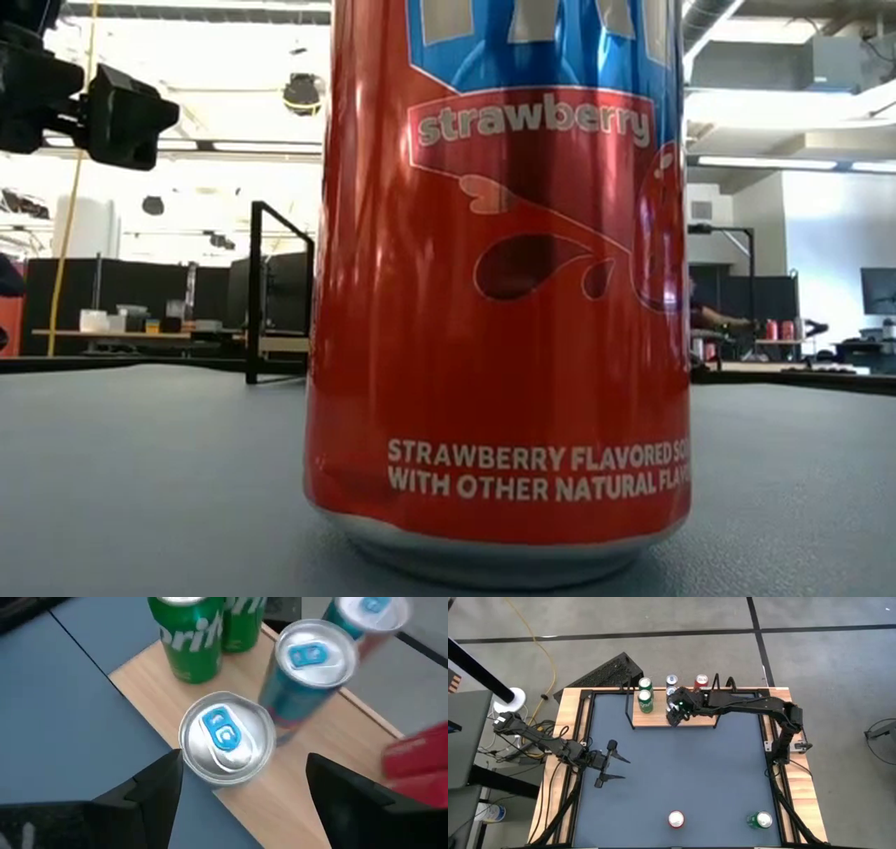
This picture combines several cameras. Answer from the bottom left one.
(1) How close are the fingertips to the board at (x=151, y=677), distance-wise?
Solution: About 21.7 centimeters straight-line.
